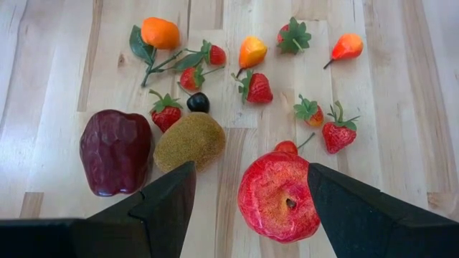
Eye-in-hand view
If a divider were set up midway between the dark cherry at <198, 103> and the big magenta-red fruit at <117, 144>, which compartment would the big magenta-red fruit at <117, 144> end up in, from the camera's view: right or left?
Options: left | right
left
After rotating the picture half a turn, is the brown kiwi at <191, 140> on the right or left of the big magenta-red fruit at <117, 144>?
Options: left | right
left
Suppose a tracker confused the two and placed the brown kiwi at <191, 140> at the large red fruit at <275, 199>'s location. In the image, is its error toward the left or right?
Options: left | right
right
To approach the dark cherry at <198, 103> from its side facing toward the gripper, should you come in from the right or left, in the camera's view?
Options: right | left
right
